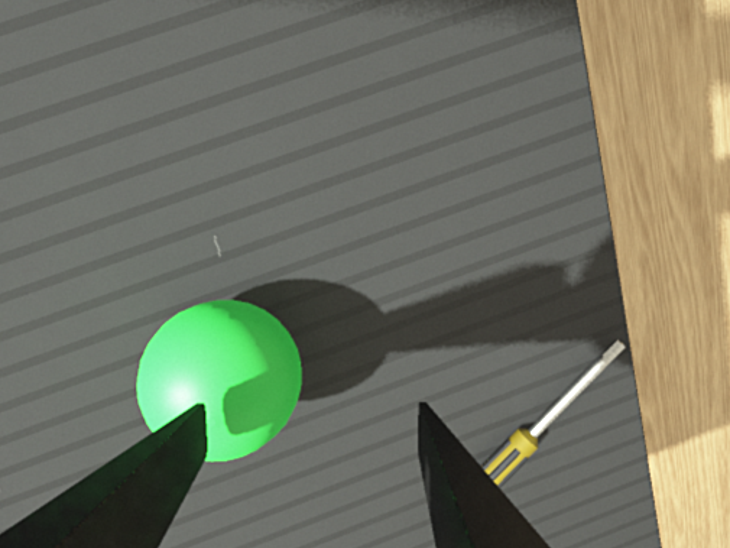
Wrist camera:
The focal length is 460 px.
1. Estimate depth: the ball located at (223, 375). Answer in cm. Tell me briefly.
That's 14.3 centimeters.
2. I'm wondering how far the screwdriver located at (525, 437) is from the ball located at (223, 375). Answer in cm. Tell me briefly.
roughly 15.3 centimeters
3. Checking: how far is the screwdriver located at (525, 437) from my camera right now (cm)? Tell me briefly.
That's 22.2 centimeters.
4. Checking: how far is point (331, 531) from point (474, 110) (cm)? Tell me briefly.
Close to 21.2 centimeters.
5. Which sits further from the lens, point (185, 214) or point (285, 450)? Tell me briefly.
Point (285, 450) sits farther back.
